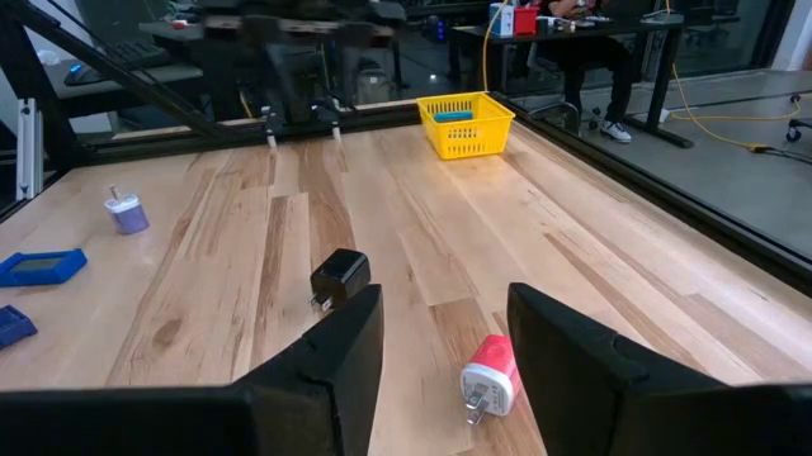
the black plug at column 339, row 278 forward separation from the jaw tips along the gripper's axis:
0.180 meters
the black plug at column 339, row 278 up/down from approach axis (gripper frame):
0.087 meters down
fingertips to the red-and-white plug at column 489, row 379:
0.031 meters to the right / 0.098 meters down / 0.082 meters forward
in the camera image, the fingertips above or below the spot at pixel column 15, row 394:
above
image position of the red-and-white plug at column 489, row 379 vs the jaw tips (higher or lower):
lower
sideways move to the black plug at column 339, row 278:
0.066 meters to the left
